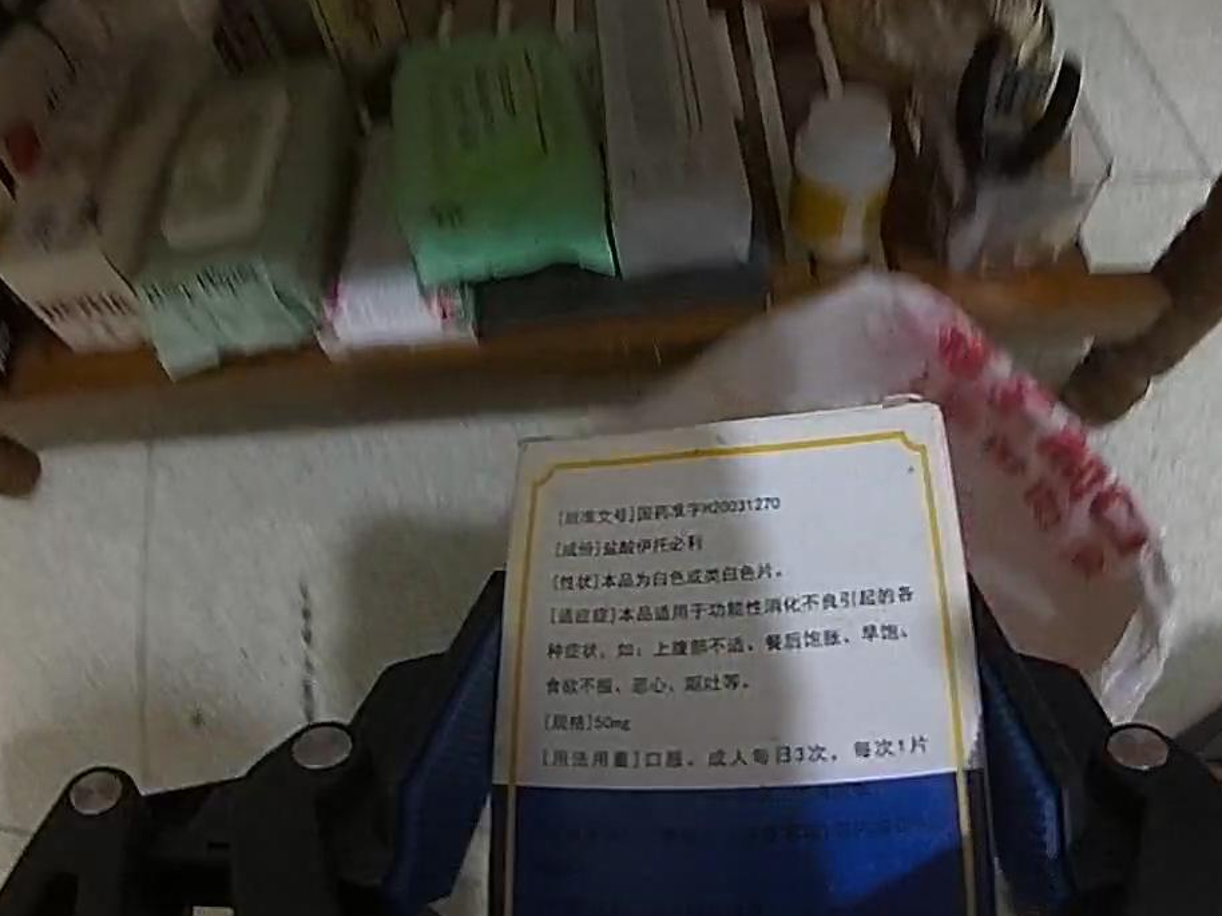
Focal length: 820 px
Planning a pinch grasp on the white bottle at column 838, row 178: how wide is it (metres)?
0.046 m

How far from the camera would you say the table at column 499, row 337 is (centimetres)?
39.7 cm

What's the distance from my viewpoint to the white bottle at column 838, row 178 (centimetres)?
36.9 cm

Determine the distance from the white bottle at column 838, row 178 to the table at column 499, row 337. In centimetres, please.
18.2 cm

